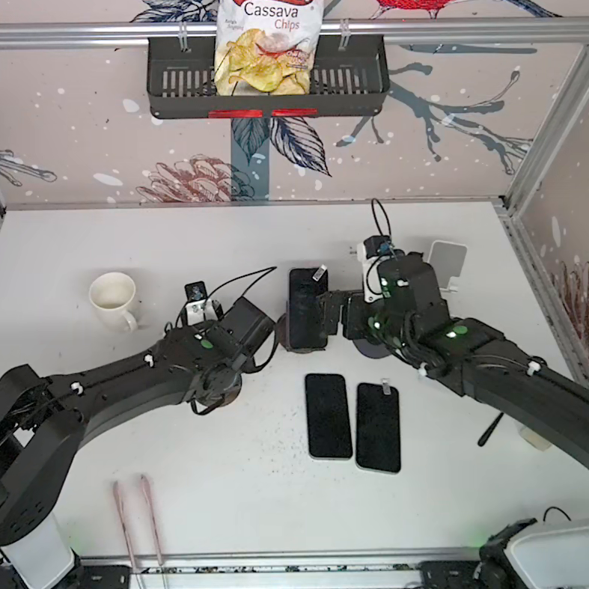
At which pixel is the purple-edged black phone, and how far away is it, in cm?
(303, 281), 94.4 cm
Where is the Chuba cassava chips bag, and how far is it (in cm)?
(267, 42), 87.5 cm
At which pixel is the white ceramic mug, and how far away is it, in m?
(111, 293), 1.004 m
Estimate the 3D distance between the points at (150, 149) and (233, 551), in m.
0.780
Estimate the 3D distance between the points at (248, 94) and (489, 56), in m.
0.479
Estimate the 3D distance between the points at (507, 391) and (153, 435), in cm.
55.0
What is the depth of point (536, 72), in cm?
102.7
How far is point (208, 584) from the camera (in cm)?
76.4
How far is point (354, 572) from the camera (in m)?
0.778
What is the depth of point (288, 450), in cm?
87.9
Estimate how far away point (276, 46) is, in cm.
88.1
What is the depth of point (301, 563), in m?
0.779
